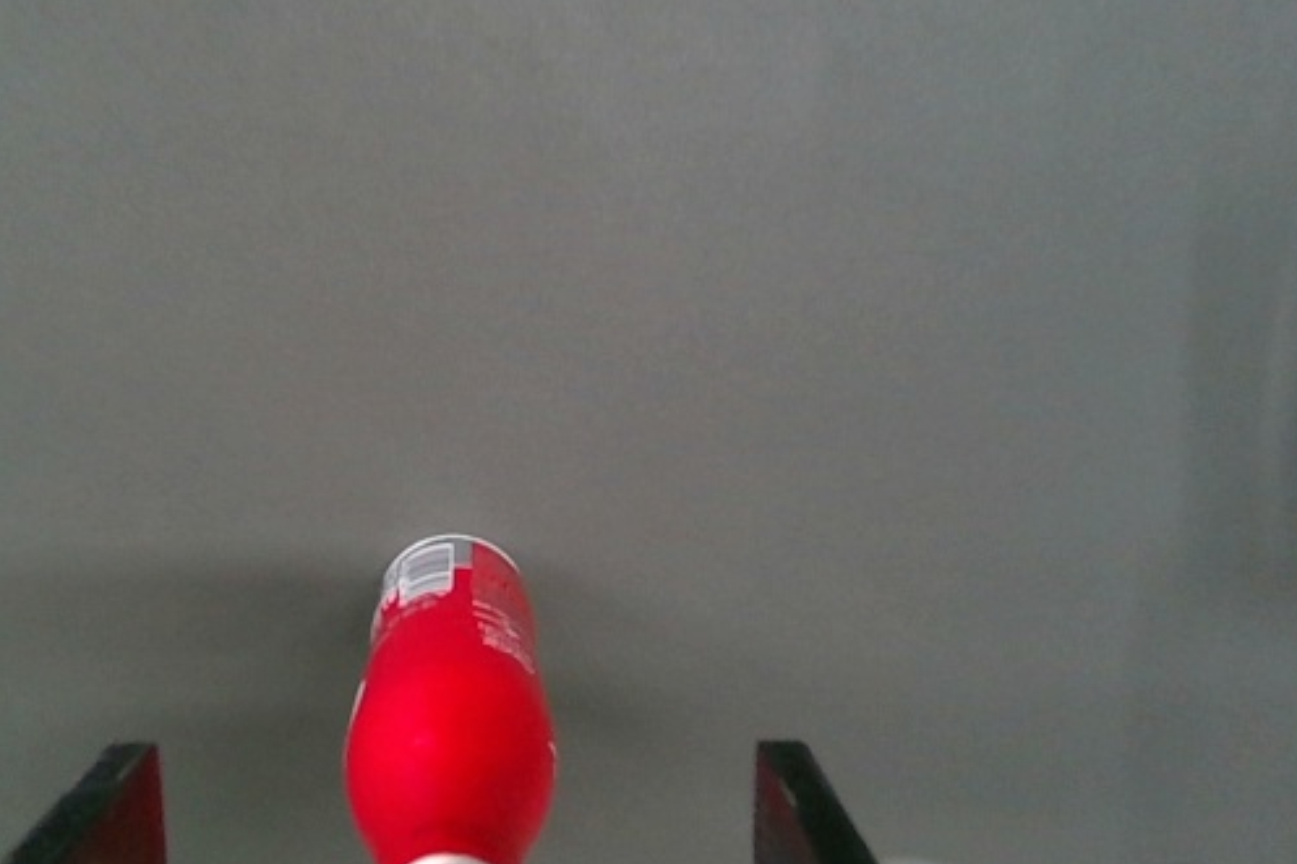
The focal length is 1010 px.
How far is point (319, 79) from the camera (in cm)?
29.1
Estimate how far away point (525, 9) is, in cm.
28.9
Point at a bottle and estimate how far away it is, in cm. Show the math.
Position in the image: (450, 732)
Endpoints: (348, 786), (551, 786)
Size in the image = 551 - 348 = 203 px
Physical size ~ 4.2 cm
Depth = focal length * physical size / size in the image = 1010 * 4.2 / 203 = 20.9 cm
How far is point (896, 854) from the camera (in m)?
0.354
